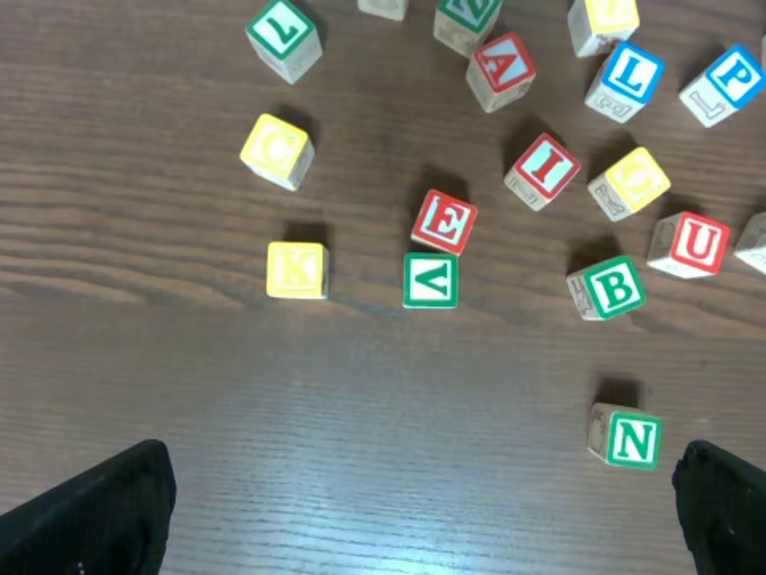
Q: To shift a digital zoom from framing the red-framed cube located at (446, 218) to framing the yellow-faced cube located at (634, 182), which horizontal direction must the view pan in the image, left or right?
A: right
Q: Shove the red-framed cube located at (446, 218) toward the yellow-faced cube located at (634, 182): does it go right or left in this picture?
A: right
